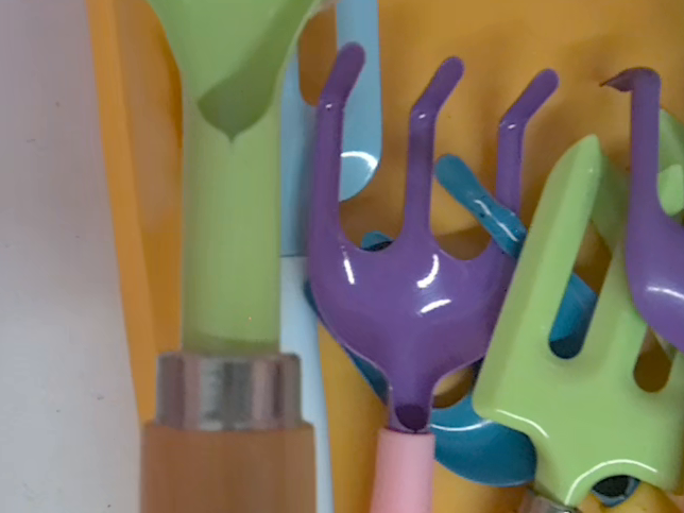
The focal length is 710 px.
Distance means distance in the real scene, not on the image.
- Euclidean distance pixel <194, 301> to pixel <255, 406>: 1.5 cm
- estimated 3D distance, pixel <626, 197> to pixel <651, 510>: 9.1 cm
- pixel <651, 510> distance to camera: 23.4 cm
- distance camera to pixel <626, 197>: 24.7 cm
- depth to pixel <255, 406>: 8.5 cm
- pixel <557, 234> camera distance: 23.8 cm
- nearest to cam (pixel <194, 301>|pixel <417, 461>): pixel <194, 301>
